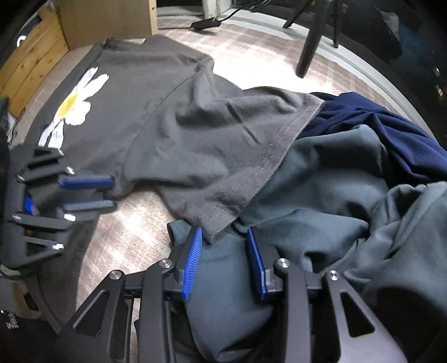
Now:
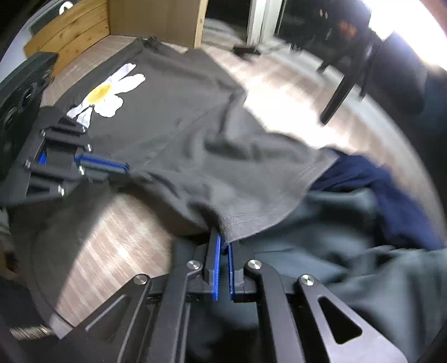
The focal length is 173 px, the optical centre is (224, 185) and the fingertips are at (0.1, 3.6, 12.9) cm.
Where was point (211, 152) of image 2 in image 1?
[186, 124]
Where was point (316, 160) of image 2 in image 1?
[301, 107]
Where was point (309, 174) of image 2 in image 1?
[297, 122]
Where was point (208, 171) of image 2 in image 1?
[188, 145]
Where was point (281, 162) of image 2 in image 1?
[263, 117]
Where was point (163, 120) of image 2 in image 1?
[132, 108]
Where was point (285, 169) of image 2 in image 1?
[269, 122]
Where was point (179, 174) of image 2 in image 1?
[159, 157]
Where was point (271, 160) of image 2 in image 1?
[252, 117]
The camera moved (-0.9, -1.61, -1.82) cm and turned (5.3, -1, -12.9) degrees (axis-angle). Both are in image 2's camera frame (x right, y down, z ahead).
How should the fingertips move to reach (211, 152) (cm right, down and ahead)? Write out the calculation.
Match in image 1: (186, 124)
Lens distortion: too large to triangulate
Estimated depth ≈ 19.3 cm
Right of the camera = (x − centre x) × depth ÷ focal length = (211 − 224) × 19.3 ÷ 173 = -1.5 cm
Down from the camera = (y − centre y) × depth ÷ focal length = (152 − 185) × 19.3 ÷ 173 = -3.7 cm
From the fingertips = (right, down, depth) − fingertips = (-1.5, -3.7, 19.3) − (0.1, 3.6, 12.9) = (-1.6, -7.3, 6.4) cm
Is that point where the fingertips would close? no
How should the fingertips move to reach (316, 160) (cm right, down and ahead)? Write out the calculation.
Match in image 1: (301, 107)
Lens distortion: too large to triangulate
Estimated depth ≈ 15.6 cm
Right of the camera ≈ 9.4 cm
Down from the camera ≈ -2.5 cm
From the fingertips = (right, down, depth) − fingertips = (9.4, -2.5, 15.6) − (0.1, 3.6, 12.9) = (9.3, -6.1, 2.7) cm
Is that point where the fingertips would close? no
